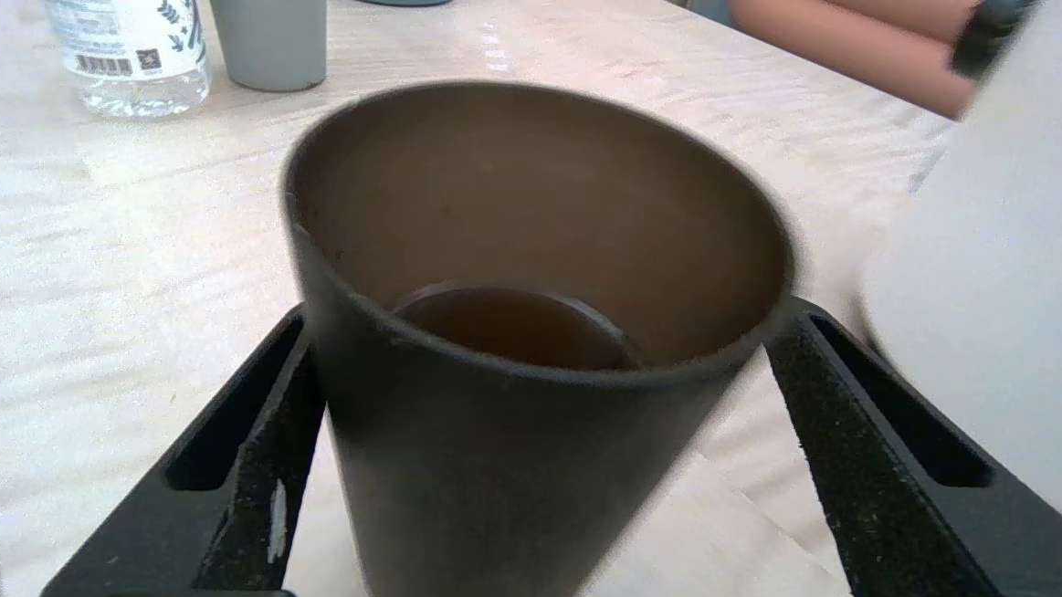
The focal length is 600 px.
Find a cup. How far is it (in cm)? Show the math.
Position in the image: (511, 202)
Opposite edges: (514, 84), (593, 568)
Span in the image = √((593 - 514)² + (568 - 84)²) = 490 px
Real span ≈ 9.5 cm
Distance from the camera = focal length · real span / span in the image = 600 · 9.5 / 490 = 11.6 cm
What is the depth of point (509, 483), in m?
0.09
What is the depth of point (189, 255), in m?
0.25
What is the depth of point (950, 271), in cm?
21.3
